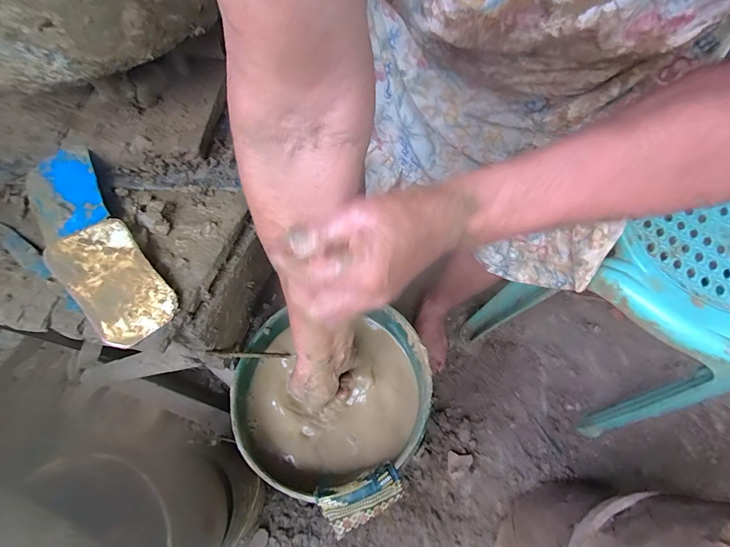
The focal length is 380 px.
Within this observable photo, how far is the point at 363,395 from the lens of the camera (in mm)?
423

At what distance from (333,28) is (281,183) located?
0.312 ft

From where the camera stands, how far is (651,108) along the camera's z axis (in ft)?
0.736

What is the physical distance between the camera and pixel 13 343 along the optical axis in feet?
2.647

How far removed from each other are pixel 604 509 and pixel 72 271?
2.031 ft

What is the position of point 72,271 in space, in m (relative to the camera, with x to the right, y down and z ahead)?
(-0.249, -0.002, 0.325)

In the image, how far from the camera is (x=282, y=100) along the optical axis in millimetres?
214

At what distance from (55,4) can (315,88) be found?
0.677 ft

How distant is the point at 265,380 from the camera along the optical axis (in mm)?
420

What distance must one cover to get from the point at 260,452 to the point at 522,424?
59.5 cm

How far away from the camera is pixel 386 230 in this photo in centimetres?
23.7

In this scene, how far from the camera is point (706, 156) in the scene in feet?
0.671

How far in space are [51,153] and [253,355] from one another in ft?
1.016

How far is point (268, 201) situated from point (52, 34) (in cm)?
20.3

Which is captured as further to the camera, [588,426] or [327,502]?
[588,426]

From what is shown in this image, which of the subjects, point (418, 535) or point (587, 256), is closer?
point (587, 256)

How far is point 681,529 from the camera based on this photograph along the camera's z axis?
0.356 metres

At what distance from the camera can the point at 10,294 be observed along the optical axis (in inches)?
13.99

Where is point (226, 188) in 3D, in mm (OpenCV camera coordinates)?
(-146, -90, 404)

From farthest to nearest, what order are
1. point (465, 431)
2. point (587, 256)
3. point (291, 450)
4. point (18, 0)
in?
point (465, 431) → point (587, 256) → point (291, 450) → point (18, 0)

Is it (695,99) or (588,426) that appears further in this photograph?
(588,426)

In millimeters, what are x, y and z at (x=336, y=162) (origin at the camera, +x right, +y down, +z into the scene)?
(-19, -73, 252)

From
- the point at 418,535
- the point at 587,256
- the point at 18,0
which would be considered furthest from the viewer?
the point at 418,535
